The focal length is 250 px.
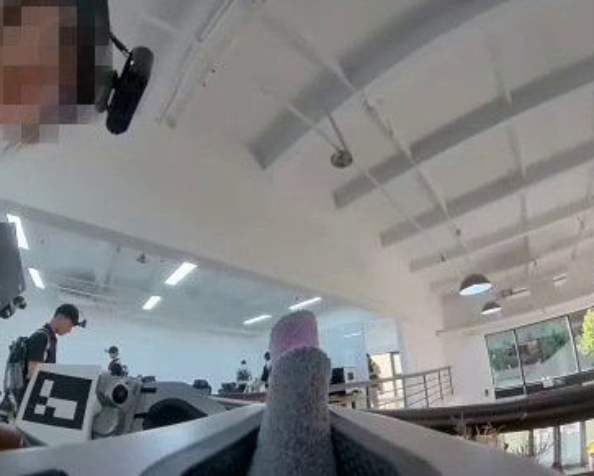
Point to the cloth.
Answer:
(292, 444)

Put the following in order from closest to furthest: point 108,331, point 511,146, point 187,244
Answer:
point 187,244 < point 511,146 < point 108,331

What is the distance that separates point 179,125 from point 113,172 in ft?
2.971

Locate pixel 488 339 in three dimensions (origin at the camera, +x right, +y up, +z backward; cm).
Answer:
(538.9, -260.4, -549.6)

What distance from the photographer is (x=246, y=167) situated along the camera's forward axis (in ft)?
9.739

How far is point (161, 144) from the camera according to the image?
224.4cm

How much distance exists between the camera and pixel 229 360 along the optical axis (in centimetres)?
607.9

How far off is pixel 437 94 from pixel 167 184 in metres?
3.031

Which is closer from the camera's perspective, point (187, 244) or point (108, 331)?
point (187, 244)

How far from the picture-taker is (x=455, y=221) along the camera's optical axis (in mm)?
4414

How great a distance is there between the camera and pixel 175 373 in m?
5.340

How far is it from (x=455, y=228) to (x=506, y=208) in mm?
1279

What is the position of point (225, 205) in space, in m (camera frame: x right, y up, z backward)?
(-0.740, 0.350, -2.550)

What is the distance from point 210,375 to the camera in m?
5.671

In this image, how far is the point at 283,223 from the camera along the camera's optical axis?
312.1 cm

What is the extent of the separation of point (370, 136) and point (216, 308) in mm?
5395

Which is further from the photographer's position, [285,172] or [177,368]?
[177,368]

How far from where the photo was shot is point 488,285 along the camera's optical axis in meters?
3.199
